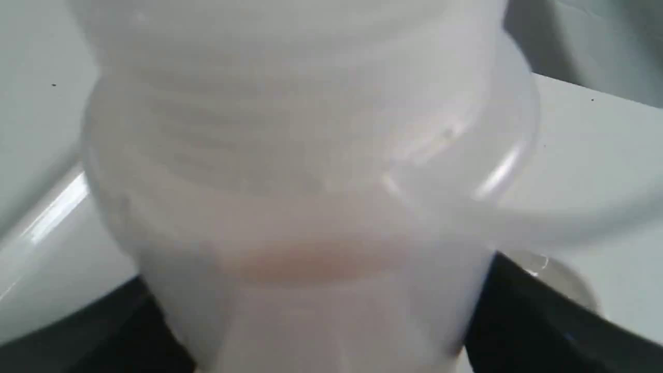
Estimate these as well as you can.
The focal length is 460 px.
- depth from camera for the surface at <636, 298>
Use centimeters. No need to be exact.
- About 24 centimetres.
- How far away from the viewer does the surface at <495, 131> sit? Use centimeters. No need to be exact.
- About 31 centimetres.
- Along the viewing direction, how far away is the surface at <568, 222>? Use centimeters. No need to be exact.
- About 27 centimetres.
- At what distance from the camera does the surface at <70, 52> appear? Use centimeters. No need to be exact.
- About 32 centimetres.
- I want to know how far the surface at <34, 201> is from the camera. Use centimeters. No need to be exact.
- About 24 centimetres.
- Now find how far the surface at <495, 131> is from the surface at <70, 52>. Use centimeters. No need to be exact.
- About 29 centimetres.
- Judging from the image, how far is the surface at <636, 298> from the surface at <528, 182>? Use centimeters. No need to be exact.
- About 8 centimetres.
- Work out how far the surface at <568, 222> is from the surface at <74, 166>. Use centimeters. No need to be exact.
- About 28 centimetres.
